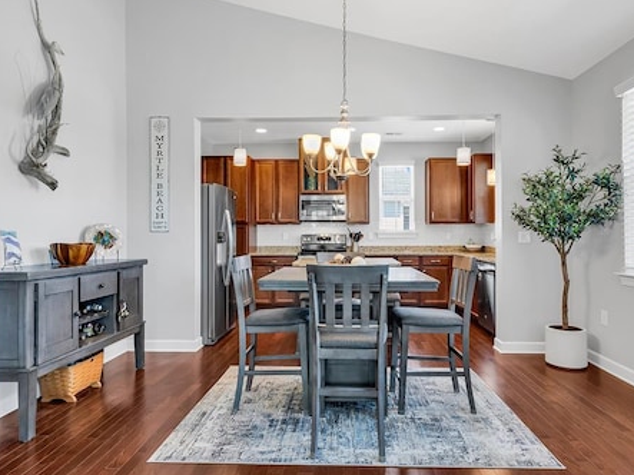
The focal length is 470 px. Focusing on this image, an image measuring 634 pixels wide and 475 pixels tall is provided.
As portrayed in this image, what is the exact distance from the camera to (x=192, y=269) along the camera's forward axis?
452 cm

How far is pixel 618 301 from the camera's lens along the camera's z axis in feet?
11.9

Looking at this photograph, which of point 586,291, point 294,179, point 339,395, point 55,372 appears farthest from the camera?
point 294,179

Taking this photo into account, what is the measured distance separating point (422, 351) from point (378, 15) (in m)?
3.06

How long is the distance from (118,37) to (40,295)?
2.75 meters

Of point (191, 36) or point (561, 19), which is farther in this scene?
point (191, 36)

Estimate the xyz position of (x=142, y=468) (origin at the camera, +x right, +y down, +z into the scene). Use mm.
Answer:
(-820, 1086, 2276)

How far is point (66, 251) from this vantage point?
3149mm

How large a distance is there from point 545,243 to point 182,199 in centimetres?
341

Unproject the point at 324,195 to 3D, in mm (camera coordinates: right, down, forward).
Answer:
(112, -637, 7041)

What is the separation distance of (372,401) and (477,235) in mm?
4639

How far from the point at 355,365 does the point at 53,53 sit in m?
2.93

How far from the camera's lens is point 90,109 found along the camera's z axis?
3923 millimetres

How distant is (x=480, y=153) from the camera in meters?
6.57

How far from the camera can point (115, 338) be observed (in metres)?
3.43

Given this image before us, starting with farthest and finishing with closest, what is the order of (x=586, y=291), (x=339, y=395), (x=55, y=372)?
(x=586, y=291) → (x=55, y=372) → (x=339, y=395)

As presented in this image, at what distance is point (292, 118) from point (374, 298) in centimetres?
233

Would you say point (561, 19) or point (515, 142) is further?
point (515, 142)

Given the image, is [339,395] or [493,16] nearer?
[339,395]

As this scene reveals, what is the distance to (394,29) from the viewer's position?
4109 millimetres

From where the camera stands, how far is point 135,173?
449 centimetres

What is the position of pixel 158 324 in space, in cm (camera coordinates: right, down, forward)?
(-150, 82, 453)

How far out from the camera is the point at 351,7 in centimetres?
393
